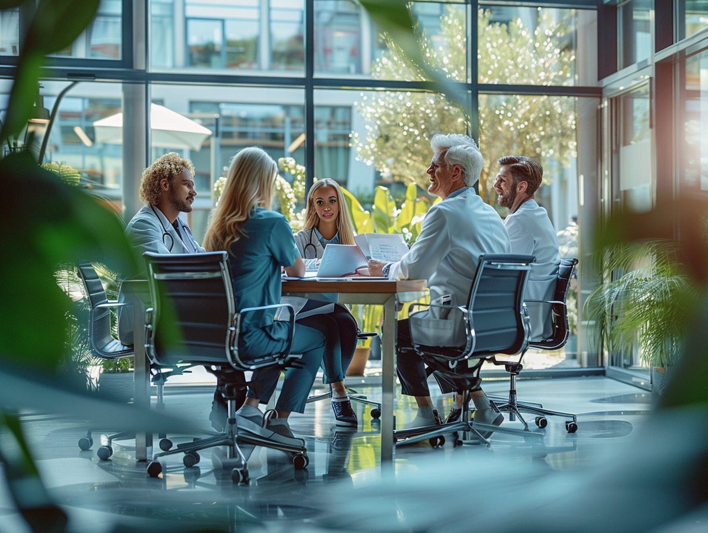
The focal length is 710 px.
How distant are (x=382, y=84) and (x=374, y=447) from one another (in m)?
1.89

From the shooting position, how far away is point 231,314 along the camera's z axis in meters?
2.73

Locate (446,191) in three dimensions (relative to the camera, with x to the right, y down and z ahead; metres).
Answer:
(0.46, -0.37, 3.57)

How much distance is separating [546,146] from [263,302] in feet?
11.5

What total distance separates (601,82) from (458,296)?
125 inches

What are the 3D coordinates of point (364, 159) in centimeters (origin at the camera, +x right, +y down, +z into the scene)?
(8, -84, 563)

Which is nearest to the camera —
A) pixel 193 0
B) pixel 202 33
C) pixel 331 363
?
pixel 193 0

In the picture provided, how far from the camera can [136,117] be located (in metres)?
5.11

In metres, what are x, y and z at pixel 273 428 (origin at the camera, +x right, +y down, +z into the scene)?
(-0.36, 0.73, 3.23)

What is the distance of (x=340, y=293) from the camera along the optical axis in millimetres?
2865

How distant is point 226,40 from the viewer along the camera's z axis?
4.90m

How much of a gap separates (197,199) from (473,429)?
3260 millimetres

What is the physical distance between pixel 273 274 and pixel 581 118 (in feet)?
11.9

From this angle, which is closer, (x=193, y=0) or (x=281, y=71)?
(x=193, y=0)

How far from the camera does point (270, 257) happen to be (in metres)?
2.98

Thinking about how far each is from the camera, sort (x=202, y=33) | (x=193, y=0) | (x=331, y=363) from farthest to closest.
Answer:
(x=202, y=33), (x=331, y=363), (x=193, y=0)

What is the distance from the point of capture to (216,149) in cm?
536

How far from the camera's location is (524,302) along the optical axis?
12.0 ft

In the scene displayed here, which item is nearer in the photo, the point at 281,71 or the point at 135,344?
the point at 135,344

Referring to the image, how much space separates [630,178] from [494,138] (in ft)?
3.42

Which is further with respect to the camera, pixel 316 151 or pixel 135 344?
pixel 316 151

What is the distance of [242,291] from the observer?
2.88 metres

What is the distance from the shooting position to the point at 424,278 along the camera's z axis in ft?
10.5
